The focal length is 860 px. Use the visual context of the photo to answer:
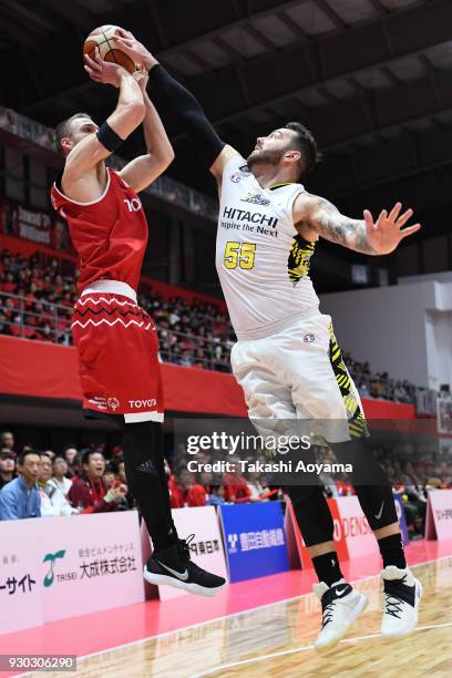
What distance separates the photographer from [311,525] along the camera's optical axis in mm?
4207

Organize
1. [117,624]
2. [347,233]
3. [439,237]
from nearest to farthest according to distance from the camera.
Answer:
[347,233], [117,624], [439,237]

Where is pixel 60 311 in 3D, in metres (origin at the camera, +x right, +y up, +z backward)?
(-3.67, 0.60, -19.09)

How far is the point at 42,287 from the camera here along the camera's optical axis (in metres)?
19.3

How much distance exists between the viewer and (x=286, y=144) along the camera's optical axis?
442 centimetres

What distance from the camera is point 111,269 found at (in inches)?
163

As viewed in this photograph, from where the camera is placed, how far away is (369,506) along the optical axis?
13.8ft

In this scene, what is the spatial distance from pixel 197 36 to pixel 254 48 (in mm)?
2960

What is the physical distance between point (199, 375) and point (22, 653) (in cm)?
1292

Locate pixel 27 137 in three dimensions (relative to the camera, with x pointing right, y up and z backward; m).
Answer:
(-4.32, 4.37, -18.72)

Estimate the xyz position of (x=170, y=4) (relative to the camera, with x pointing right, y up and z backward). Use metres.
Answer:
(-1.18, 7.04, -18.16)

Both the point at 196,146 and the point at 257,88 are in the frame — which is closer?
the point at 196,146

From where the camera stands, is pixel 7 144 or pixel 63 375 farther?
pixel 7 144

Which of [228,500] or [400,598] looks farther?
[228,500]

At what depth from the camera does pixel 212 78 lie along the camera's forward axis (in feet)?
71.9

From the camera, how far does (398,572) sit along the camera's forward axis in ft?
13.9

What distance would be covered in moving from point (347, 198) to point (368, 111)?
24.5 ft

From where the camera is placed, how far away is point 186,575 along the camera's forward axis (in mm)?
4027

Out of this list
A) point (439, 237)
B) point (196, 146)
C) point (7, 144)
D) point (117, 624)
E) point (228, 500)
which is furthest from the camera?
point (439, 237)

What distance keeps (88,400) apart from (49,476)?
20.5ft

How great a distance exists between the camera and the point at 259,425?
4.27 meters

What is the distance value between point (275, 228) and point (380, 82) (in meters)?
21.1

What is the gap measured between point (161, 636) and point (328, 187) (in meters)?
22.6
